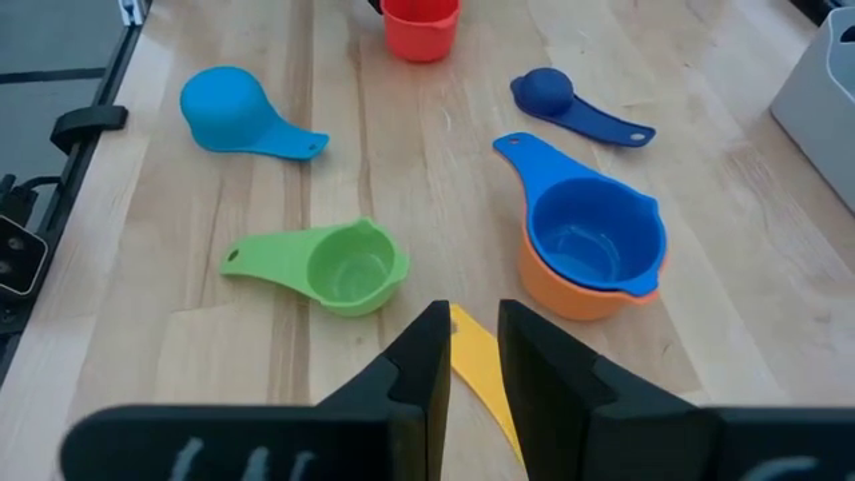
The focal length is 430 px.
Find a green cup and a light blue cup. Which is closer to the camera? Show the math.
Green cup: pixel (350, 269), depth: about 29.1 cm
Light blue cup: pixel (225, 107), depth: about 34.0 cm
Comparison: 29.1 < 34.0
Closer: green cup
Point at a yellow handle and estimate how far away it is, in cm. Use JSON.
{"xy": [474, 361], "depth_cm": 26.0}
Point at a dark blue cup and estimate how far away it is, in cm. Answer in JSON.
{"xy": [544, 88], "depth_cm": 37.3}
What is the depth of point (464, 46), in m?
0.438
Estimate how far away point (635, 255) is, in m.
0.261
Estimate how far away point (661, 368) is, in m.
0.264
